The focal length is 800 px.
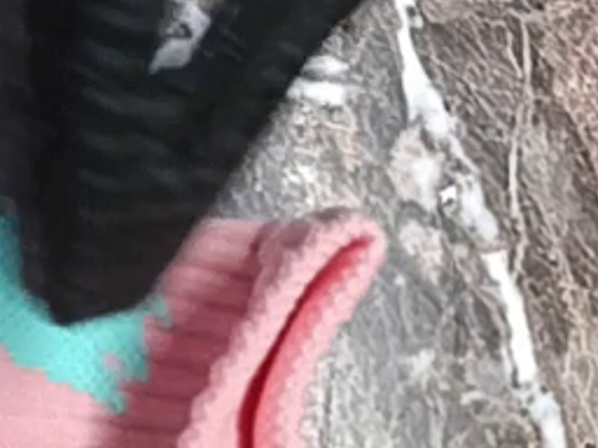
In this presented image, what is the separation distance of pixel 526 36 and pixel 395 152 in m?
0.045

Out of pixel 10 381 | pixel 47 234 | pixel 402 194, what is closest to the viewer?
pixel 47 234

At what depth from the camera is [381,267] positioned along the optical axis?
0.132 metres

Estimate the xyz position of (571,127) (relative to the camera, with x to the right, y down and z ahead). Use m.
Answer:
(0.056, -0.019, 0.157)

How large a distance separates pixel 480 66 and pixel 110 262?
10.0 cm

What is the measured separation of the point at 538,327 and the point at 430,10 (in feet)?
0.207

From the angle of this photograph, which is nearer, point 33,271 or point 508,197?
point 33,271

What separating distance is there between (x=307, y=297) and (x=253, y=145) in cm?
3.4

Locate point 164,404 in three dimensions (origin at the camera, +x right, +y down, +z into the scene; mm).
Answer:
(-18, 25, 106)

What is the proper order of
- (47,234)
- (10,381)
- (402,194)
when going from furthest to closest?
(402,194)
(10,381)
(47,234)

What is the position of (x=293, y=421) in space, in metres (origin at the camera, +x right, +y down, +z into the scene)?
(0.000, 0.026, 0.102)

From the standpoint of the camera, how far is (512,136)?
0.493 ft

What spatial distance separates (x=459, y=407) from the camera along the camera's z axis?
0.131 meters

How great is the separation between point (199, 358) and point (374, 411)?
0.033m

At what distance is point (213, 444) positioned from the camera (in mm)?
98

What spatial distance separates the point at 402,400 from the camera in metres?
0.128

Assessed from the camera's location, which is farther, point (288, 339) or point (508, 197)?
point (508, 197)

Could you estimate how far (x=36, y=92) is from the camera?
61 mm

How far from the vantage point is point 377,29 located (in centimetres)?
14.5

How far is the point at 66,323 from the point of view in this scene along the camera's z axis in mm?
78

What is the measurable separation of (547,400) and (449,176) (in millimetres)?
44

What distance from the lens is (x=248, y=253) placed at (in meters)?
0.117

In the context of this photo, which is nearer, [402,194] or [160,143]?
[160,143]
